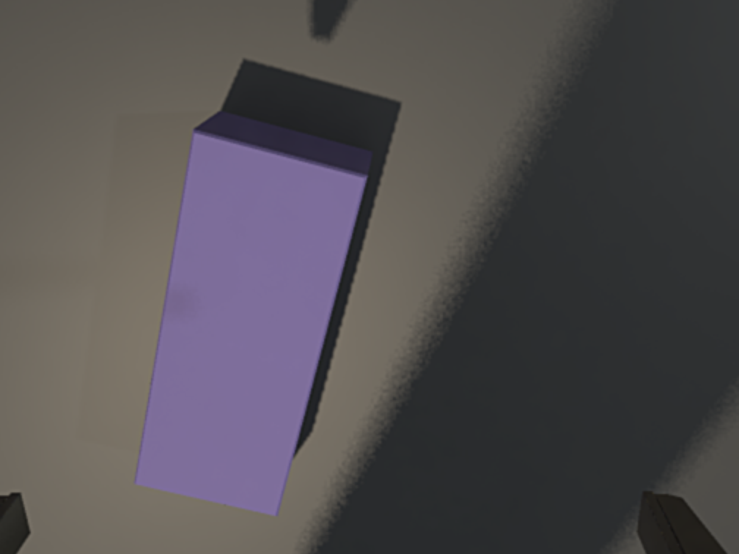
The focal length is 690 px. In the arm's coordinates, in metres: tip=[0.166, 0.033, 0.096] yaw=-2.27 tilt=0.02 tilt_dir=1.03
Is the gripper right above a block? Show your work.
Block: pixel (247, 308)
Where the gripper would land: (373, 243)
Gap right in the picture ≈ -0.031 m
Gap up in the picture ≈ -0.009 m
Picture right, in the arm's axes = (cos(yaw), sin(yaw)) = (cos(-2.27), sin(-2.27)) = (-0.644, -0.765)
Picture up, in the arm's axes = (-sin(yaw), cos(yaw)) = (0.765, -0.644)
Move = gap right × picture right + gap up × picture up = -0.031 × (-0.644, -0.765) + (-0.009) × (0.765, -0.644) = (0.013, 0.030) m
Target = tip + move = (0.166, 0.033) + (0.013, 0.030) = (0.179, 0.063) m
Distance to move = √(0.013² + 0.030²) = 0.033 m
Lined up (within 0.02 m)? 0.033 ≥ 0.02, so no
